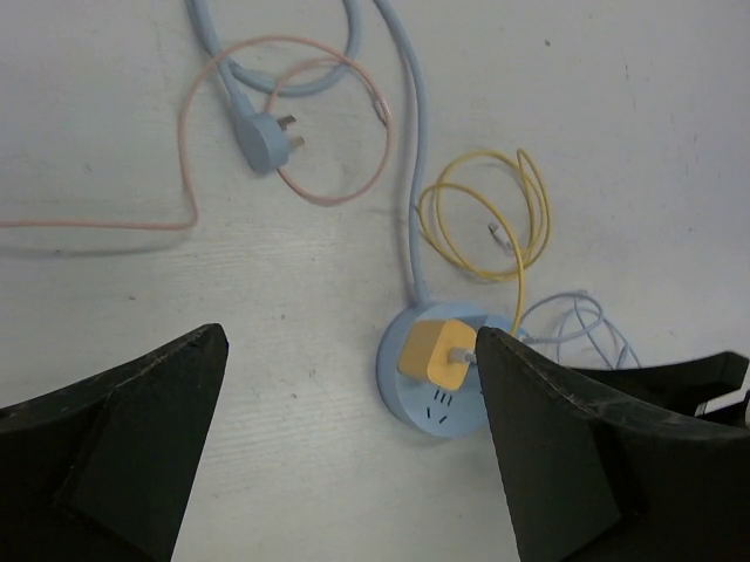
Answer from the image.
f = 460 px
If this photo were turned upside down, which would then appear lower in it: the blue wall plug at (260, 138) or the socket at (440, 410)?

the blue wall plug

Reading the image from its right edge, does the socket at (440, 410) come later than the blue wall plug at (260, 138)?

no

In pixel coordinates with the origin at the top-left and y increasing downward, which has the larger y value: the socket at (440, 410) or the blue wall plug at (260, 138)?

the socket

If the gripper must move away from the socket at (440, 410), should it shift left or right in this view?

left

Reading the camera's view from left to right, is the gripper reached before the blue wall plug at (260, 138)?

no

